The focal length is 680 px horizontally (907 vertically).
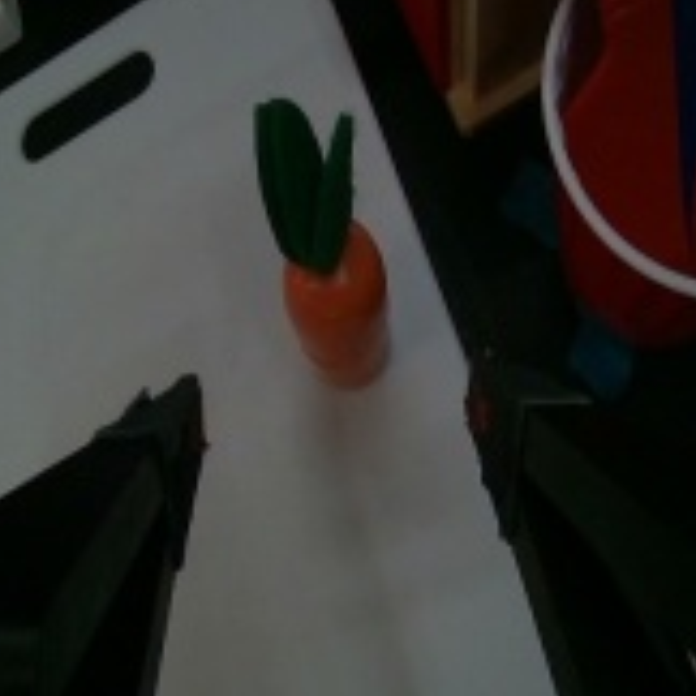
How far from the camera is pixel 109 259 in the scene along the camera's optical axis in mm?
336

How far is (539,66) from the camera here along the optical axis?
0.314 m

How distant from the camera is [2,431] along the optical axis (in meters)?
0.325

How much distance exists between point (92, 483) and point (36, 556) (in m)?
0.018

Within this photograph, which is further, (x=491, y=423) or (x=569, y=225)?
(x=569, y=225)

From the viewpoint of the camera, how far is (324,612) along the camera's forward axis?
0.288 m

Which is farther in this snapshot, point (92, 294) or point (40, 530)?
point (92, 294)

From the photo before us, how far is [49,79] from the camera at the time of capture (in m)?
0.365

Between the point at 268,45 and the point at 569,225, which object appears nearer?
the point at 569,225

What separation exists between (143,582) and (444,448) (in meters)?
0.196

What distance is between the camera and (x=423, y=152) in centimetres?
32.8

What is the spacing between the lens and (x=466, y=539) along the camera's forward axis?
28.6 centimetres

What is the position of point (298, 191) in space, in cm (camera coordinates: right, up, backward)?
(-1.5, 3.5, -20.0)

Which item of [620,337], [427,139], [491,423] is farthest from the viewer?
[427,139]

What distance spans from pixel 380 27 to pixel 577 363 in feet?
0.526

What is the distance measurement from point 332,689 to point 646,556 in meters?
0.217

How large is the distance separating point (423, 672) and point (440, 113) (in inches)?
7.57

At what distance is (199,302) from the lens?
1.066ft

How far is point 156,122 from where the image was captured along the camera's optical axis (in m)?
0.349

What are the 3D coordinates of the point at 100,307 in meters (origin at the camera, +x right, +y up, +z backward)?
(-0.124, 0.015, -0.331)

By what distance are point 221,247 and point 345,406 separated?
0.087 metres

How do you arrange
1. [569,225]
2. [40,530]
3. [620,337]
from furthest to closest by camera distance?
1. [620,337]
2. [569,225]
3. [40,530]

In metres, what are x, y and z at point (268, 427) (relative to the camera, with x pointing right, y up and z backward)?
(-0.036, -0.027, -0.308)
